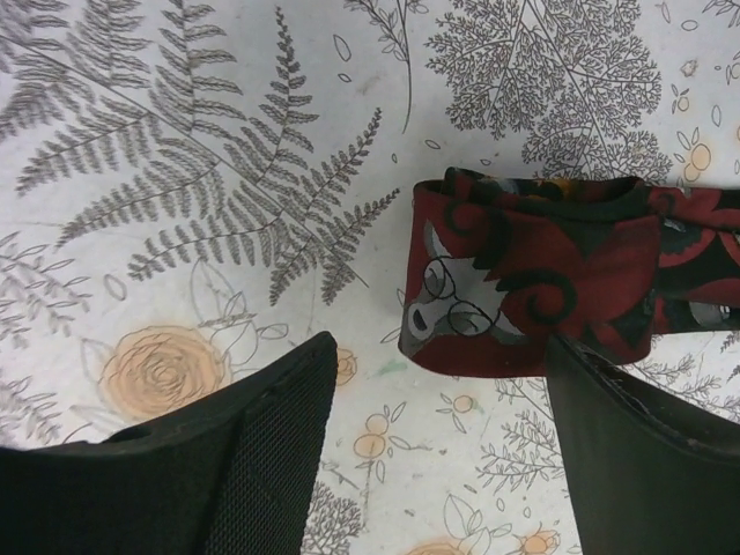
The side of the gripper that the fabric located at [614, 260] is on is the right.
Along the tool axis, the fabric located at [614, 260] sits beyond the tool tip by 0.015 meters.
